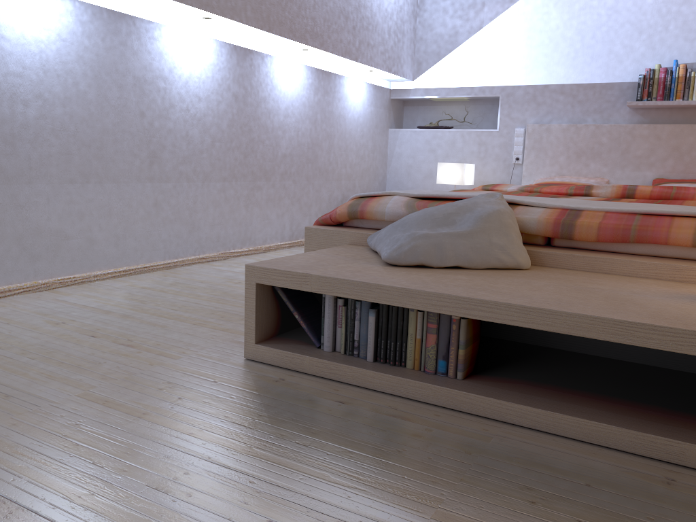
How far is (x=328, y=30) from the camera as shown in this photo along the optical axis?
413cm

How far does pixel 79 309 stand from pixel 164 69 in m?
1.45

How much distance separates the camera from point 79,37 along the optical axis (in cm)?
276

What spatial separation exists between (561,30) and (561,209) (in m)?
3.15

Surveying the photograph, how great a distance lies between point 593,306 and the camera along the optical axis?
1.47 meters

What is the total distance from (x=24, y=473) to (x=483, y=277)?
4.13ft

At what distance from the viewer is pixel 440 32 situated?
522 cm

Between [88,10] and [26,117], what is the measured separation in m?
0.60

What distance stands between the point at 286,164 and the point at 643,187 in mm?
2305

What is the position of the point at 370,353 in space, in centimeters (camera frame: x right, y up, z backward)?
(7, -27, -175)

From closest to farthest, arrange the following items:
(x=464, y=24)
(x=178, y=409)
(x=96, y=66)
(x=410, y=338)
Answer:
(x=178, y=409)
(x=410, y=338)
(x=96, y=66)
(x=464, y=24)

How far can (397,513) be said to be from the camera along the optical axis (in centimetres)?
110

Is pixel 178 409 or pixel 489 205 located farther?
pixel 489 205

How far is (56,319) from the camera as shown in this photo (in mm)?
2274

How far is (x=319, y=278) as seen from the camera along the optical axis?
5.68ft

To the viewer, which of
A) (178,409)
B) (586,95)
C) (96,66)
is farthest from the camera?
(586,95)

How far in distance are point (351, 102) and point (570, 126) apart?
1740 millimetres

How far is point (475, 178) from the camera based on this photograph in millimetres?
5216

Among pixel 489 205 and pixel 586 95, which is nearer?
pixel 489 205

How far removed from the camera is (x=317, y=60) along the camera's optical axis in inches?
175

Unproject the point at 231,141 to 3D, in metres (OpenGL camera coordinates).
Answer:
(-0.72, 0.74, -3.73)

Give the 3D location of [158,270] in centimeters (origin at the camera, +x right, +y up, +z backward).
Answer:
(-104, -5, -330)

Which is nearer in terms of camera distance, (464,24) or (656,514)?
(656,514)
